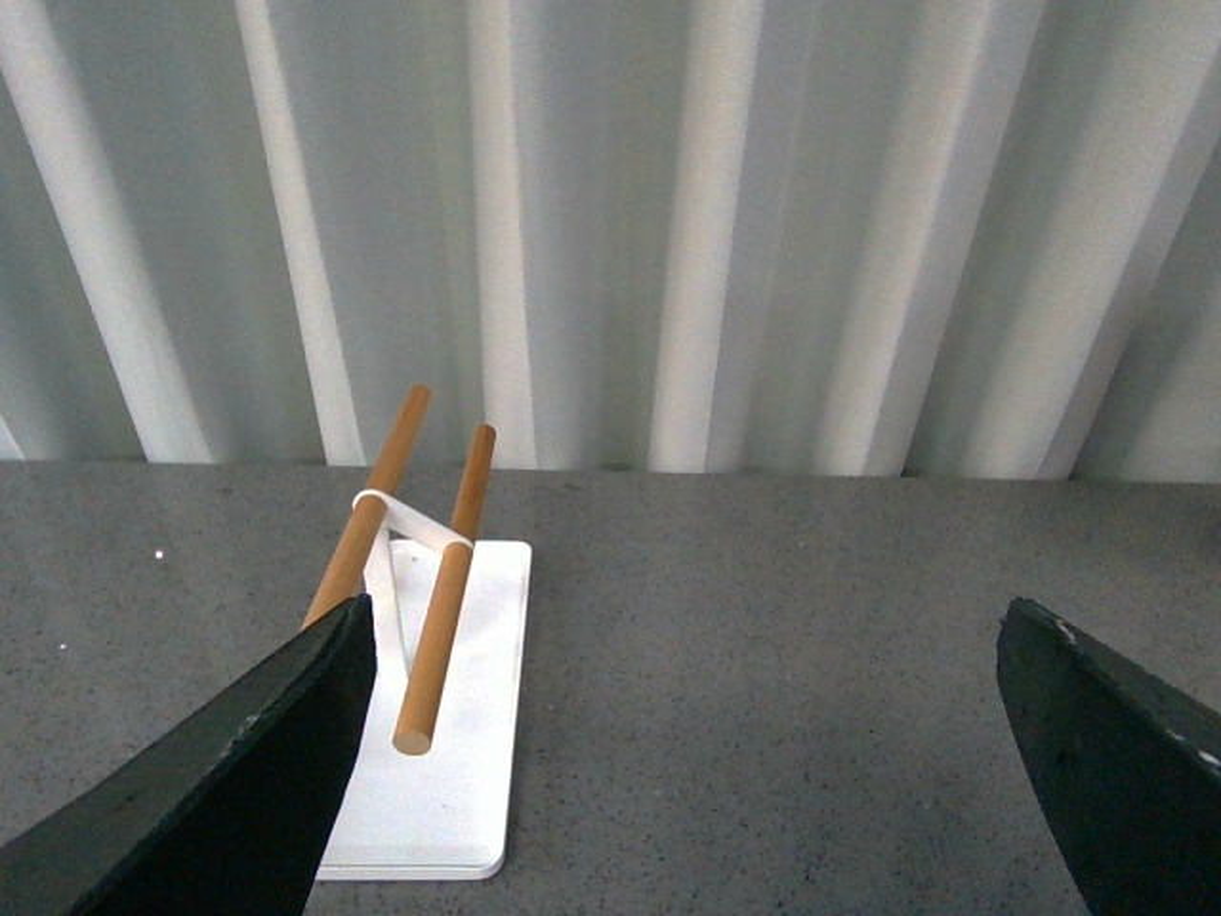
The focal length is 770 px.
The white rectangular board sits 388 mm from the camera.
